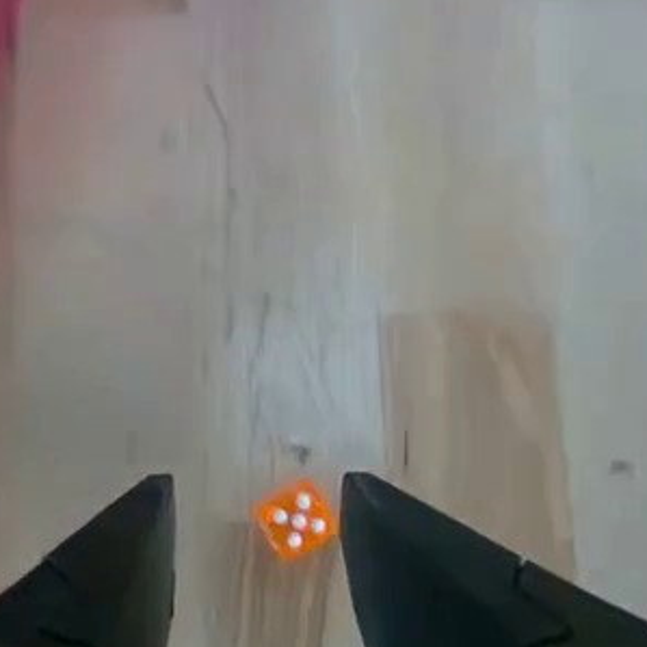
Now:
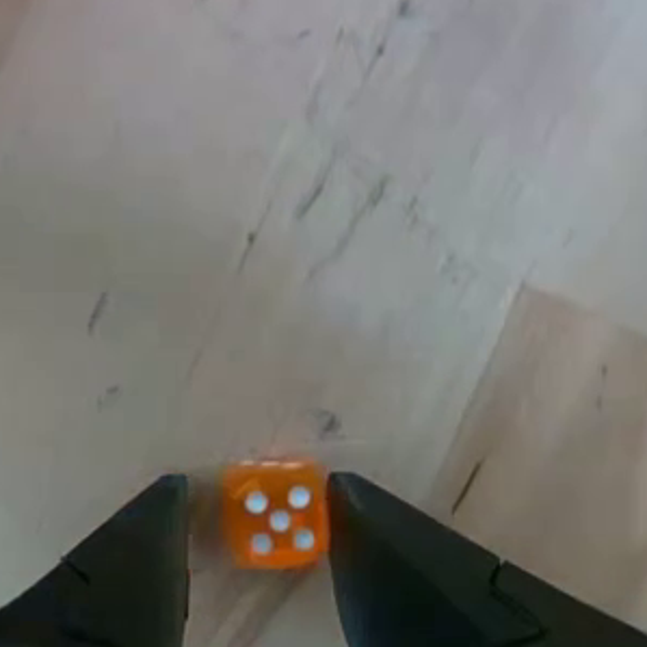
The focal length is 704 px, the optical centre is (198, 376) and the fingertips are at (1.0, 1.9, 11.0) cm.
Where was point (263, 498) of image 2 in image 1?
[283, 512]
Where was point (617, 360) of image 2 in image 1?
[455, 333]
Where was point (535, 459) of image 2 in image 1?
[439, 415]
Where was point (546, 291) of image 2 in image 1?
[393, 313]
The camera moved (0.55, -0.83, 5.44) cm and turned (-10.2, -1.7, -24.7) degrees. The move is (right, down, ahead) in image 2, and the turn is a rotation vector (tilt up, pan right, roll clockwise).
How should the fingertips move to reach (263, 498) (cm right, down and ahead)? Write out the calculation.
Same point in image 1: (283, 512)
Lens distortion: small
Corrected for the turn = (283, 512) rotated by (10.2, 1.7, 24.7) degrees = (264, 416)
Shift in y = 416 − 498 = -82 px
Pixels from centre = 416 − 376 = 40 px
Depth = (focal length × move down − pixels from centre × move ahead) / shift = (704 × (-0.83) − 40 × 5.44) / (-82) = (-584.32 − 217.6) / (-82) = -801.92 / (-82) = 9.8 cm
Right of the camera = (x − centre x) × depth / focal length = (263 − 198) × 9.8 / 704 = 0.9 cm
Down from the camera = (y − centre y) × depth / focal length = (498 − 376) × 9.8 / 704 = 1.7 cm
From the fingertips = (right, down, depth) − fingertips = (0.9, 1.7, 9.8) − (1.0, 1.9, 11.0) = (-0.1, -0.2, -1.2) cm
Would closing now pinch that exact spot? yes
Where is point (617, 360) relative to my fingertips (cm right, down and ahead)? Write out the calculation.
Same point in image 1: (455, 333)
Lens distortion: small
Corrected for the turn = (455, 333) rotated by (10.2, 1.7, 24.7) degrees = (503, 328)
Shift in x = 503 − 617 = -114 px
Pixels from centre = 503 − 198 = 305 px
Depth = (focal length × move right − pixels from centre × move ahead) / shift = (704 × 0.55 − 305 × 5.44) / (-114) = (387.2 − 1659.2) / (-114) = -1272 / (-114) = 11.2 cm
Right of the camera = (x − centre x) × depth / focal length = (617 − 198) × 11.2 / 704 = 6.7 cm
Down from the camera = (y − centre y) × depth / focal length = (360 − 376) × 11.2 / 704 = -0.3 cm
From the fingertips = (right, down, depth) − fingertips = (6.7, -0.3, 11.2) − (1.0, 1.9, 11.0) = (5.7, -2.2, 0.2) cm
Would closing now pinch that exact spot? no
